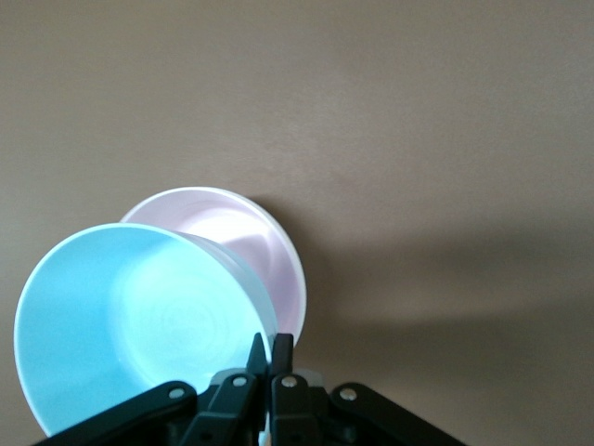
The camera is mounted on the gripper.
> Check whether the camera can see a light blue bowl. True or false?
True
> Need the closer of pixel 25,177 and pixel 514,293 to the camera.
Pixel 514,293
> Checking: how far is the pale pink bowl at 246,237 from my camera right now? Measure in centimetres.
Approximately 24.0 centimetres
